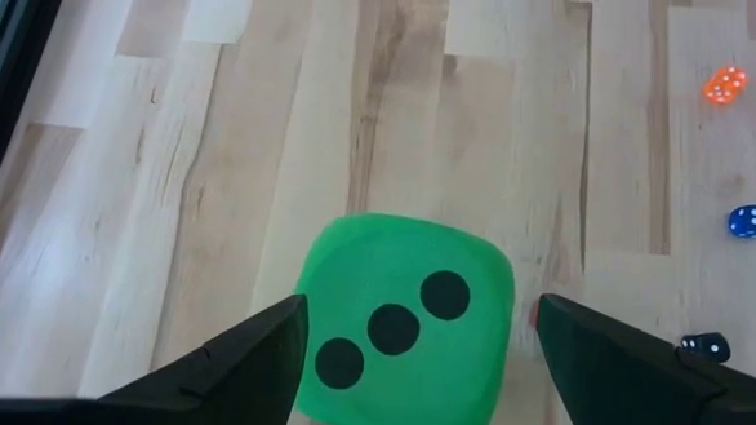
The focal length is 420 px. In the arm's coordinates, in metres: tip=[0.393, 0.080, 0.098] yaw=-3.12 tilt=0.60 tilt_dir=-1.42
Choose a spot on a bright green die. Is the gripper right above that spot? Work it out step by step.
Bright green die: at (404, 328)
Going straight down, the gripper lands at: (427, 316)
Error right in the picture: about -0.008 m
Error up in the picture: about -0.005 m
Picture right, in the arm's axes = (cos(yaw), sin(yaw)) = (cos(-3.12), sin(-3.12)) = (-1.000, -0.022)
Picture up, in the arm's axes = (-sin(yaw), cos(yaw)) = (0.022, -1.000)
Move = error right * picture right + error up * picture up = -0.008 * (-1.000, -0.022) + (-0.005) * (0.022, -1.000) = (0.008, 0.005) m
Goal = tip + move = (0.393, 0.080) + (0.008, 0.005) = (0.401, 0.085) m
Distance to move = sqrt(0.008^2 + 0.005^2) = 0.009 m
Lined up (within 0.02 m)? 0.009 < 0.02, so yes
